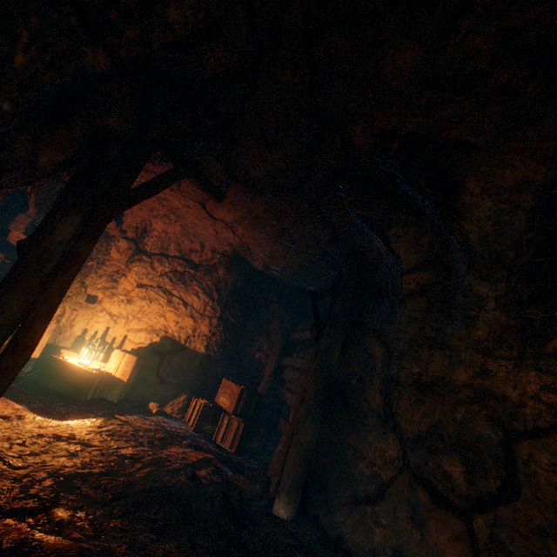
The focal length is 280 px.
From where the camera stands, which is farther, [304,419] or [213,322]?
[213,322]

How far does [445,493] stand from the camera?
280 centimetres

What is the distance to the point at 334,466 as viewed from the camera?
4.59 m

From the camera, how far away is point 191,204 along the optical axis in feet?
19.6

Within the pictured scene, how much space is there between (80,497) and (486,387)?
4.33 metres

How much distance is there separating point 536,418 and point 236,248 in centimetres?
673

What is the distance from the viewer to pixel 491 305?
9.12ft

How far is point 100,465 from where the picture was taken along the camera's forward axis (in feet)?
11.7

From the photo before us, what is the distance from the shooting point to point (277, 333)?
863 centimetres

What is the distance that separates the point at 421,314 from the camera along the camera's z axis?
3.64 m

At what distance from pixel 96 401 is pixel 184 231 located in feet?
14.8

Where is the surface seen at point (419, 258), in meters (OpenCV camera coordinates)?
(1.90, -0.26, 3.75)

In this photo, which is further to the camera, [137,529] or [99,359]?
[99,359]

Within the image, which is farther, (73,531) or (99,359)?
(99,359)

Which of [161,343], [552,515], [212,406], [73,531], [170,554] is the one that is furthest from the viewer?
[161,343]

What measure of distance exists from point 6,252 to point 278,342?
735cm

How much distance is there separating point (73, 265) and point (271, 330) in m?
6.17

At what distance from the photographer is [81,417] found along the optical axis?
4.84 m

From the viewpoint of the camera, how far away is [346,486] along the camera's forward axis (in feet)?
13.9

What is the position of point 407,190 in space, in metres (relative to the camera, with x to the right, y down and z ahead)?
(1.59, -1.08, 3.42)

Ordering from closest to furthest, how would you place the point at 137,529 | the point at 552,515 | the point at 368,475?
the point at 552,515, the point at 137,529, the point at 368,475

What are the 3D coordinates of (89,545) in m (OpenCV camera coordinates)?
(-1.67, 2.35, 2.46)

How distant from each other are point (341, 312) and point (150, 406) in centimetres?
495
